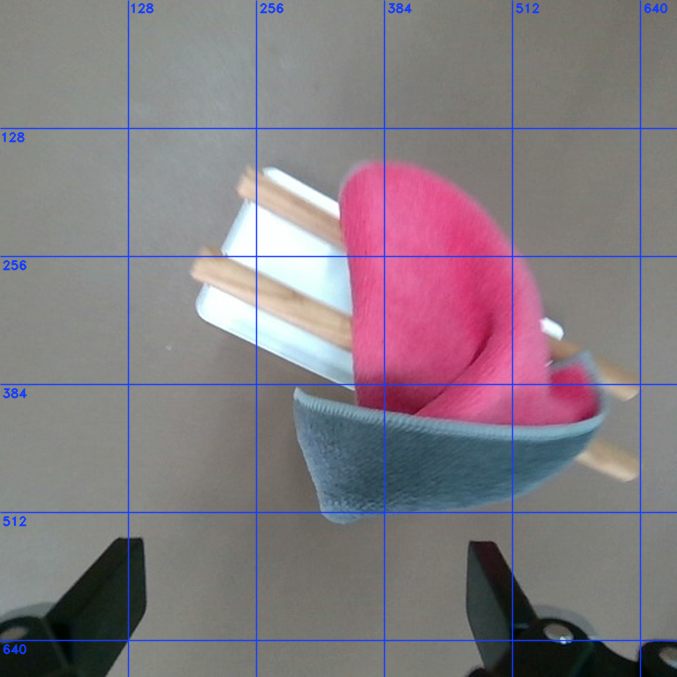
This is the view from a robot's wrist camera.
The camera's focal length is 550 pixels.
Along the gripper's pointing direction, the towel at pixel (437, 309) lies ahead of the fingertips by 83 millimeters.
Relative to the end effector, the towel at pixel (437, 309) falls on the right.
